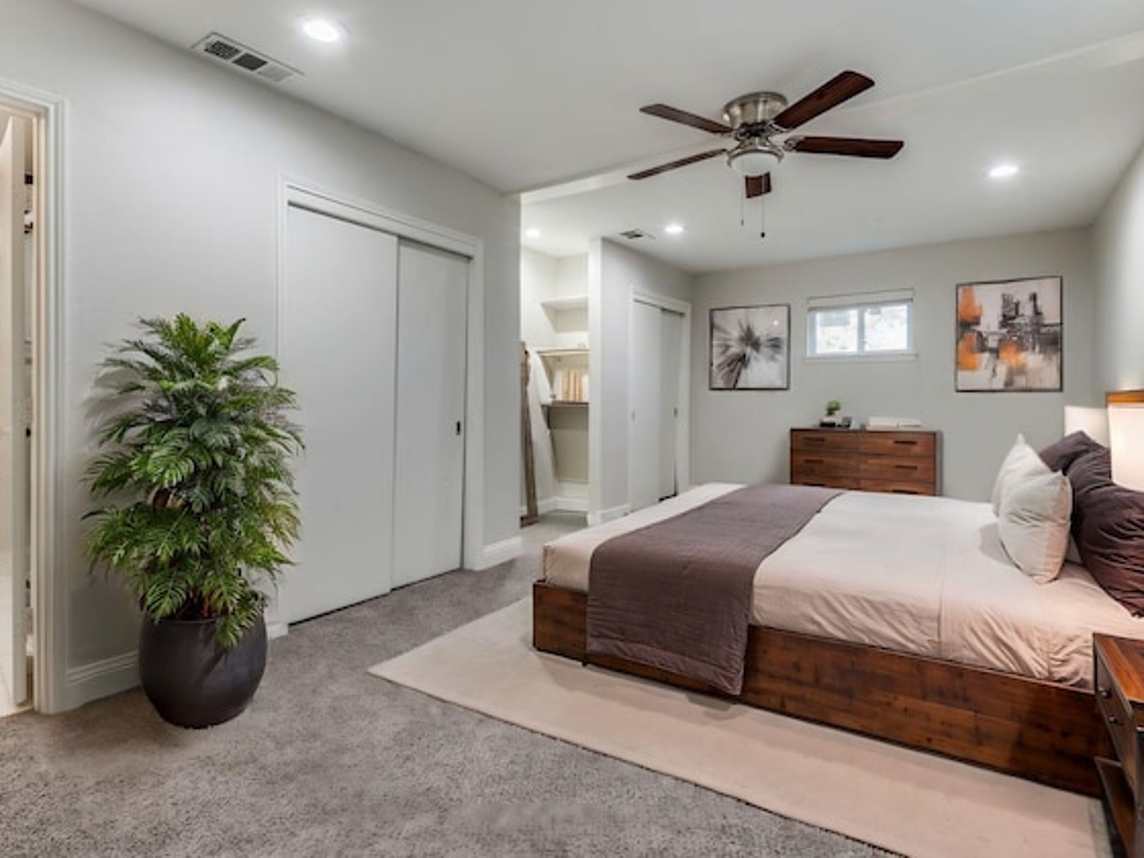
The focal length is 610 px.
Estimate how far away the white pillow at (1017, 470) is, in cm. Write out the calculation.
Endpoints: (993, 512), (1049, 468)
Physical span ≈ 31.5 cm
Span in the image = √((1049 - 993)² + (512 - 468)²) = 71 px
Depth = focal length × physical span / span in the image = 610 × 31.5 / 71 = 270.6 cm
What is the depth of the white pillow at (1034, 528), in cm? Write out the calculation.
Endpoints: (1046, 473), (1039, 583)
Physical span ≈ 38.0 cm
Span in the image = √((1046 - 1039)² + (583 - 473)²) = 110 px
Depth = focal length × physical span / span in the image = 610 × 38.0 / 110 = 210.7 cm
